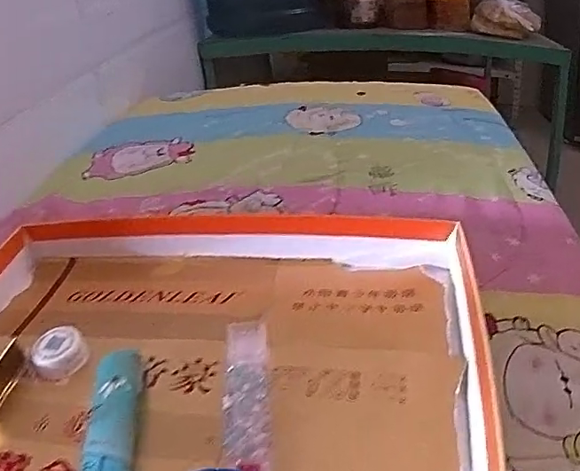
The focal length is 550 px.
Determine whether pixel [229, 283] or pixel [7, 146] is closer to the camera.

Pixel [229, 283].

From where this photo was taken, how far away is pixel [101, 340]? Round it.

29 centimeters.

What distance separates pixel [252, 72] from the camera? Round it.

163 centimeters.

Tell me which of pixel [490, 334] and pixel [353, 463] is more distant from the lens.

Pixel [490, 334].

What distance is pixel [467, 123] from the camera at? Round it.

59 centimeters.

What distance is there between pixel [101, 340] and pixel [252, 72]? Round it.

146 centimeters.

What distance is there between pixel [490, 334] and pixel [7, 146]? Round it.

47 centimeters.

Straight-line distance, pixel [467, 123] to pixel [353, 463]? Round it.

48 centimeters.

